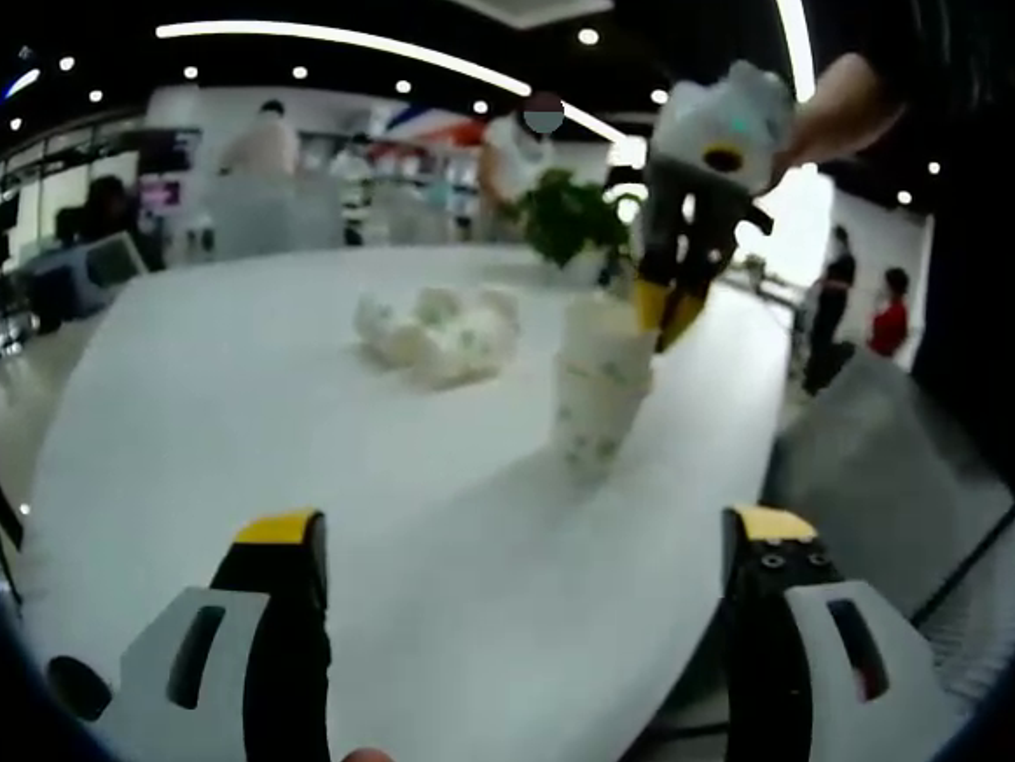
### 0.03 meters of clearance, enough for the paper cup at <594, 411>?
Nope

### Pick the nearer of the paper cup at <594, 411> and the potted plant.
paper cup

